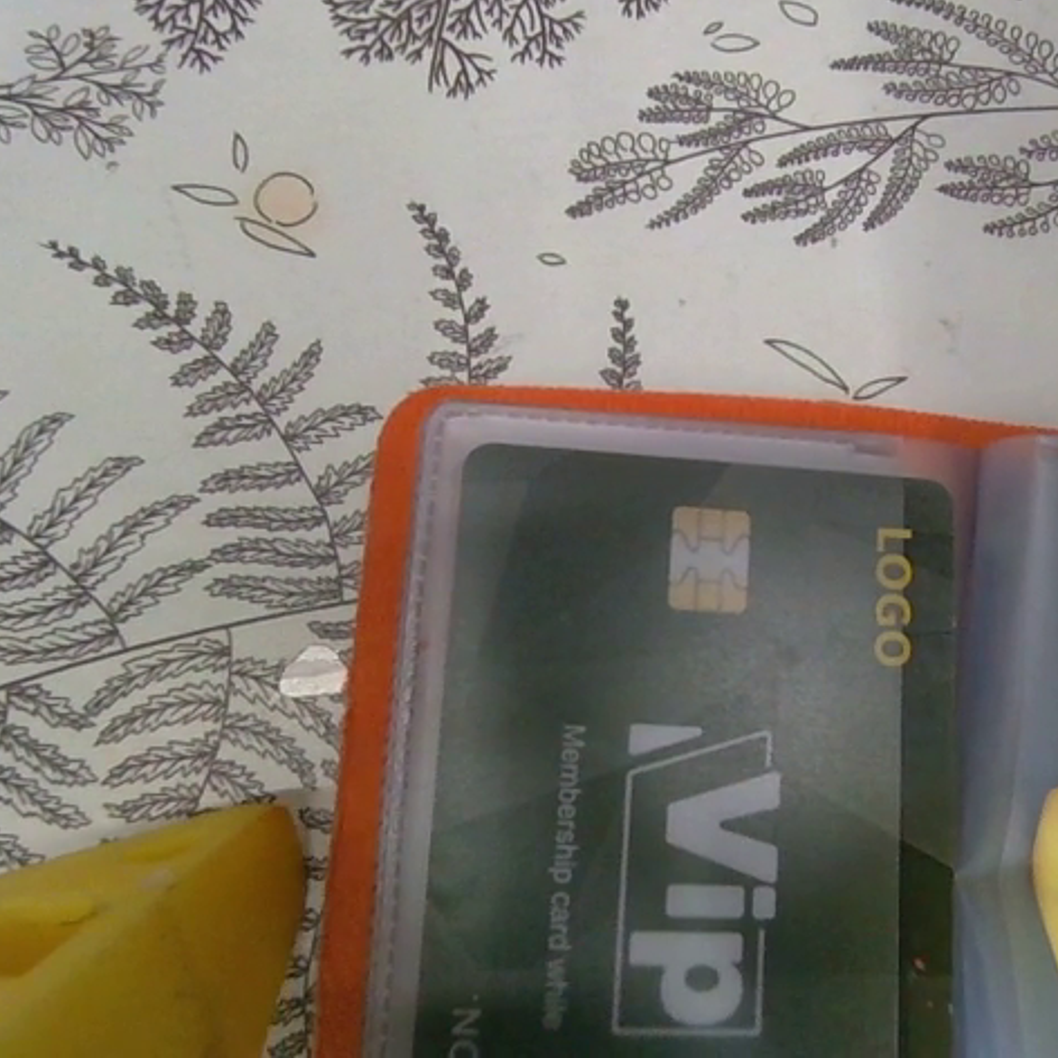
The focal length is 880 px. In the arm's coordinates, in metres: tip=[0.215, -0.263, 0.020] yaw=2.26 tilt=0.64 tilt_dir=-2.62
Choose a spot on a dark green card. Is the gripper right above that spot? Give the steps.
Dark green card: at (711, 745)
Going straight down, the gripper lands at: (667, 841)
Error right in the image ≈ 0.004 m
Error up in the image ≈ 0.010 m
Image right, in the arm's axes = (cos(yaw), sin(yaw)) = (cos(2.26), sin(2.26)) = (-0.636, 0.772)
Image up, in the arm's axes = (-sin(yaw), cos(yaw)) = (-0.772, -0.636)
Move = error right × image right + error up × image up = 0.004 × (-0.636, 0.772) + 0.010 × (-0.772, -0.636) = (-0.010, -0.003) m
New position = tip + move = (0.215, -0.263) + (-0.010, -0.003) = (0.205, -0.266) m
Length of the move = √((-0.010)² + (-0.003)²) = 0.010 m
Lined up (within 0.02 m)? 0.010 < 0.02, so yes
